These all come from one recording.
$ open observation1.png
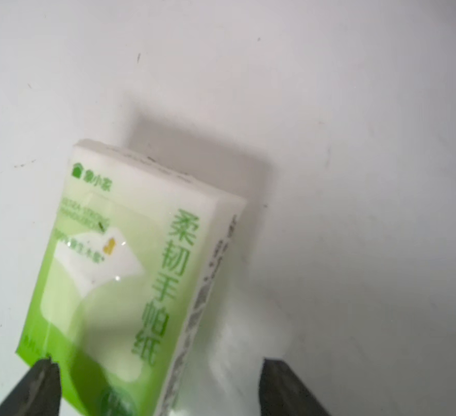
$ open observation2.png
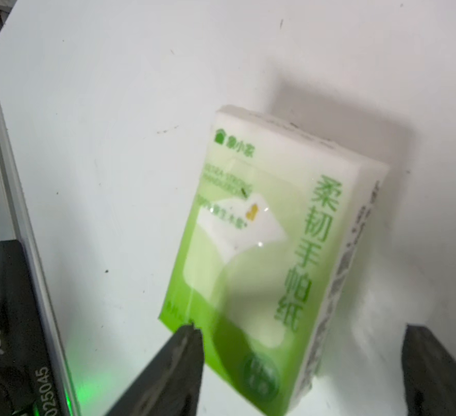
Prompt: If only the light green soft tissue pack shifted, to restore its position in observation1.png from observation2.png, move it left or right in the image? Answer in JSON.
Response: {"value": "left"}

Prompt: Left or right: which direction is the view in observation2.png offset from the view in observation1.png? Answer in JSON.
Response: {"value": "left"}

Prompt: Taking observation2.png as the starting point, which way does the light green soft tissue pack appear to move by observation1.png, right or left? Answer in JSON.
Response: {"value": "left"}

